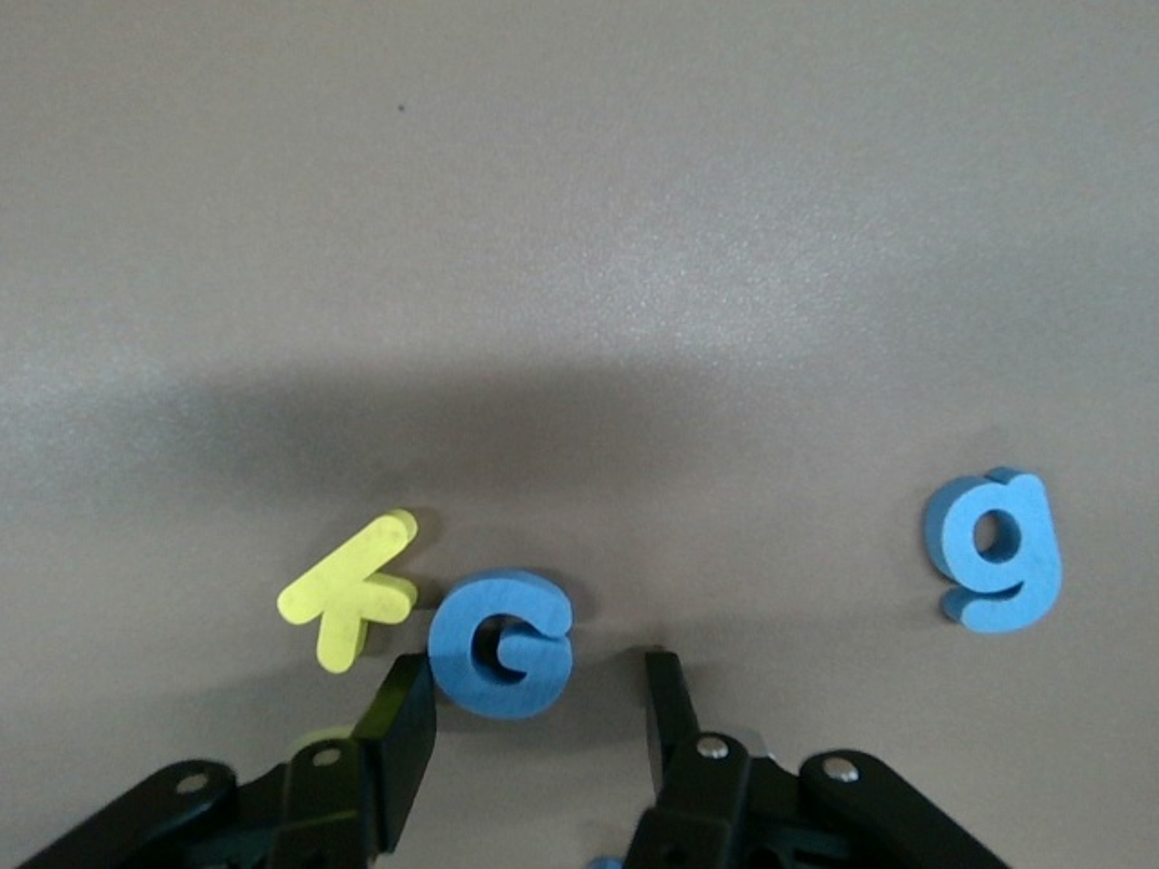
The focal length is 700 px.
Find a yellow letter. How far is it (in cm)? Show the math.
Pixel: (352, 589)
Opposite edges: (335, 551), (393, 623)
Size in the image = √((393 - 335)² + (623 - 551)²) = 92 px
True size ≈ 1.9 cm
Distance = focal length × true size / size in the image = 700 × 1.9 / 92 = 14.5 cm
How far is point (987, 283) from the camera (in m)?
0.147
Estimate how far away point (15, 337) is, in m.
0.149
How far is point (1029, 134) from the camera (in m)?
0.144
